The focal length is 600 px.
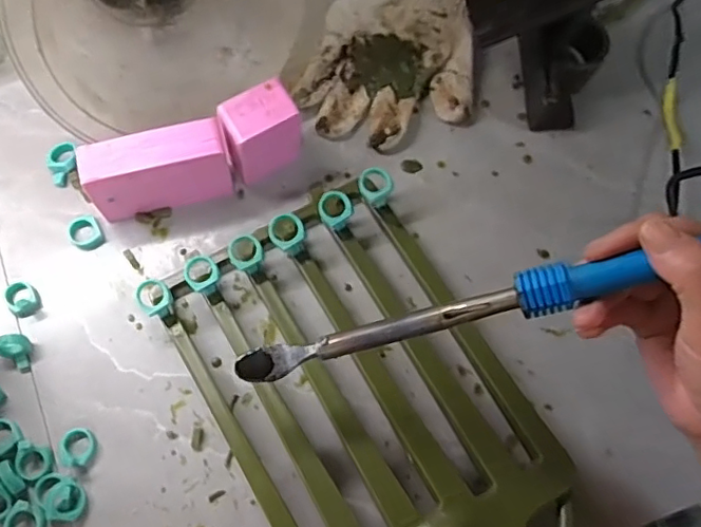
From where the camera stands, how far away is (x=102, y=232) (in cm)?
48.0

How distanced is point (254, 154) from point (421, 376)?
0.699ft

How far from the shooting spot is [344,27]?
1.864 ft

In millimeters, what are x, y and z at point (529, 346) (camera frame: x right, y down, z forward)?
(136, 66, 477)

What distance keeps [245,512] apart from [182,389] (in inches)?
4.11

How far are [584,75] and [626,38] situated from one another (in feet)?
0.265

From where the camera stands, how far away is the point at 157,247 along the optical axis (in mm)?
483

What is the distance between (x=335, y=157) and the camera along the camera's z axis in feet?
1.737

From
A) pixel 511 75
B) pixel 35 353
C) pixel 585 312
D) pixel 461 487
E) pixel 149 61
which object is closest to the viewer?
pixel 585 312

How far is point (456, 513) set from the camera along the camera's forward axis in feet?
1.299

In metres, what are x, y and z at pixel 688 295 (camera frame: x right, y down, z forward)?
(0.154, 0.016, 0.296)

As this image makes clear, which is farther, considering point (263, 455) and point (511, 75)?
point (511, 75)

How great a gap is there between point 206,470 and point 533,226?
0.333 m

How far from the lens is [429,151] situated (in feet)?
1.777

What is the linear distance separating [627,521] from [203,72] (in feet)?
1.571

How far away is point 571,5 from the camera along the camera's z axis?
521 mm

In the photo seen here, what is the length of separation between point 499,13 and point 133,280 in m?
0.370

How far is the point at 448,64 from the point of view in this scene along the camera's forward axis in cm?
56.1

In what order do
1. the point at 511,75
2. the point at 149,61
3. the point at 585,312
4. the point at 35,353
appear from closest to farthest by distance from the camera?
the point at 585,312 < the point at 35,353 < the point at 149,61 < the point at 511,75

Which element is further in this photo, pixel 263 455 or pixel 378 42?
pixel 378 42

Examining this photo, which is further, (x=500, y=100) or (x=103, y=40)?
(x=500, y=100)

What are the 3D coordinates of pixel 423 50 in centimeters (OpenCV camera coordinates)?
(6.1, -18.5, 56.1)

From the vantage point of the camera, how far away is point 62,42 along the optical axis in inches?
16.79
